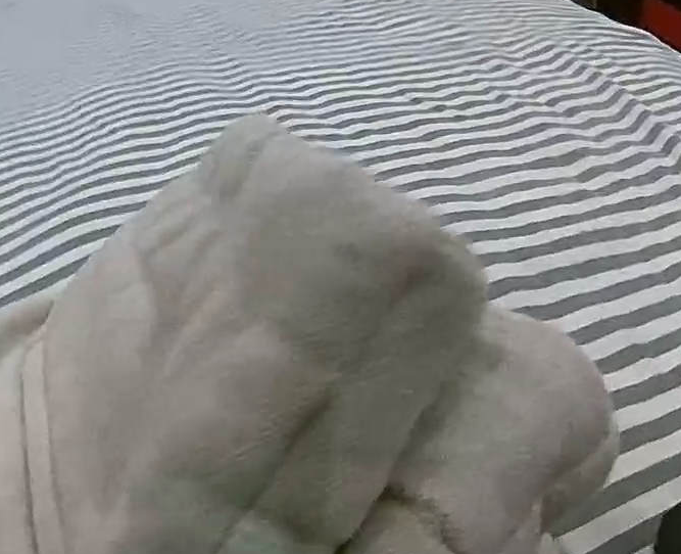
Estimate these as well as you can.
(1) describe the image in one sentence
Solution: A rumpled, plush beige cloth lies bunched up on a grey-and-white striped sheet, with a bit of red and dark background in the top right corner.
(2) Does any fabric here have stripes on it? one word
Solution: Yes
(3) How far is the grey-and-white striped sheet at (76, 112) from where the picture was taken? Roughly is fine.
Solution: Maybe 47 cm.
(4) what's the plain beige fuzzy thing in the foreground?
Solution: a soft blanket or similar plush fabric
